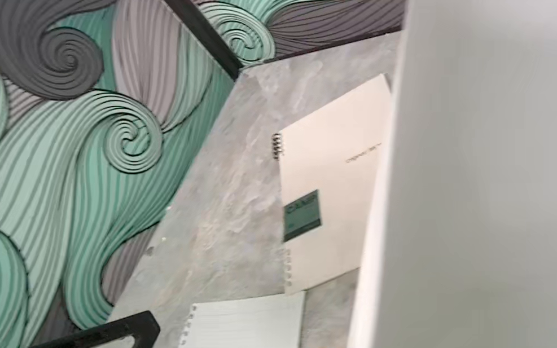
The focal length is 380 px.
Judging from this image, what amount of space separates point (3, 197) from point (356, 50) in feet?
1.81

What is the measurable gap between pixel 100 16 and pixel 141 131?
0.19 meters

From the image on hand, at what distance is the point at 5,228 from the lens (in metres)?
0.58

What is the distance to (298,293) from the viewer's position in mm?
433

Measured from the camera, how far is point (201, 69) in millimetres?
836

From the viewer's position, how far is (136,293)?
60.7cm

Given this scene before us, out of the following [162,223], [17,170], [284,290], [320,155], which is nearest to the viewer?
[284,290]

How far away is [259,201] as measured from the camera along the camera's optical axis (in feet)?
1.84

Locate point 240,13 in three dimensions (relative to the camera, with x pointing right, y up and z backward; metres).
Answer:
(-0.070, 0.298, -0.762)

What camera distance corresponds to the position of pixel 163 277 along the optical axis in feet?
1.94

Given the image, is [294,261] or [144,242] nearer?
[294,261]

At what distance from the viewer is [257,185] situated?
0.58m

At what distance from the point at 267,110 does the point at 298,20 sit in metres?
0.18

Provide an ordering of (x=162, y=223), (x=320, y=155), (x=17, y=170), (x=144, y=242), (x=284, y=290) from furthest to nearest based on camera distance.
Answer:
(x=144, y=242) > (x=162, y=223) > (x=17, y=170) > (x=320, y=155) > (x=284, y=290)

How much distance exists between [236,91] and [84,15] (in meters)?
0.28

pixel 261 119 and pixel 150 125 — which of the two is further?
pixel 150 125

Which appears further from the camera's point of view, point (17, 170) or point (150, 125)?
point (150, 125)

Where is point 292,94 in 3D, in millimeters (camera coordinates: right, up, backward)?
(29, 132, -670)

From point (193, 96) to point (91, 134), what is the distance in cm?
21.7

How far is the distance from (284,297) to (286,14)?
49.3 centimetres

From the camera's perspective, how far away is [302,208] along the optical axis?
498mm

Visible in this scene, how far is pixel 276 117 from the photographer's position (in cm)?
65.8

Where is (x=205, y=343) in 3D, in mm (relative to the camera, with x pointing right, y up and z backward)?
(-80, -185, -475)
